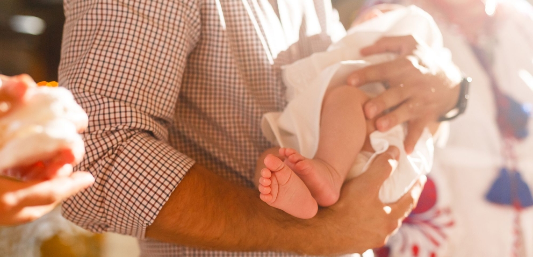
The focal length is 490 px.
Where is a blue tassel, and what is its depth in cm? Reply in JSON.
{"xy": [501, 189], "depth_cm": 79.2}
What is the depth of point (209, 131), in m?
0.589
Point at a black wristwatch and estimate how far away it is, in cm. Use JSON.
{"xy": [460, 101], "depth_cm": 65.9}
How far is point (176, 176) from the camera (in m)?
0.482
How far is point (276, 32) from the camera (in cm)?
60.9
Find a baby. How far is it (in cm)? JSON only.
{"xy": [339, 123], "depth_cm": 51.8}
